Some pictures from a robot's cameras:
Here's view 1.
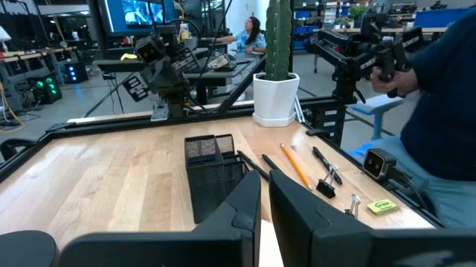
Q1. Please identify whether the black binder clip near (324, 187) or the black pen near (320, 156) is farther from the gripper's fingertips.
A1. black pen

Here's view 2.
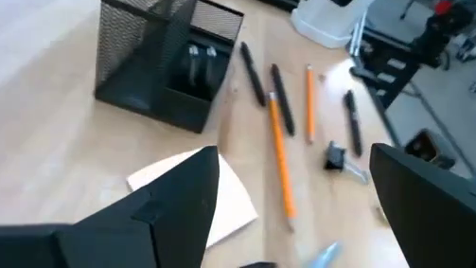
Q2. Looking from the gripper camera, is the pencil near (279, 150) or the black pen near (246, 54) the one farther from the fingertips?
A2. black pen

